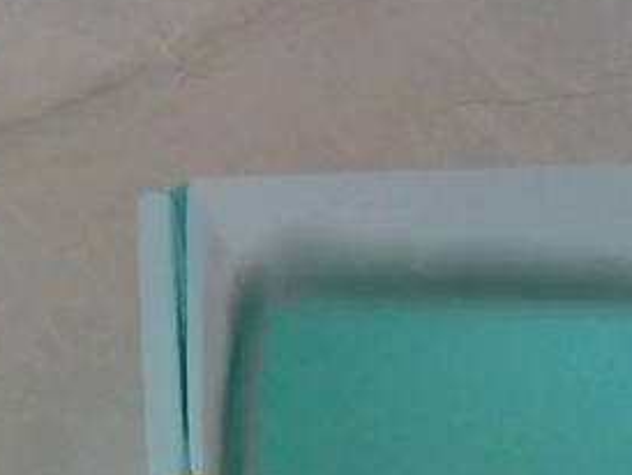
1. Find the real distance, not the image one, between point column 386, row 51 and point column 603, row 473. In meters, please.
Approximately 0.121 m
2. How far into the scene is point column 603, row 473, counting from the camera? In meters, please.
Approximately 0.197 m
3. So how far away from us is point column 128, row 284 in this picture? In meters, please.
Approximately 0.200 m
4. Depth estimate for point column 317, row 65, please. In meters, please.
Approximately 0.246 m
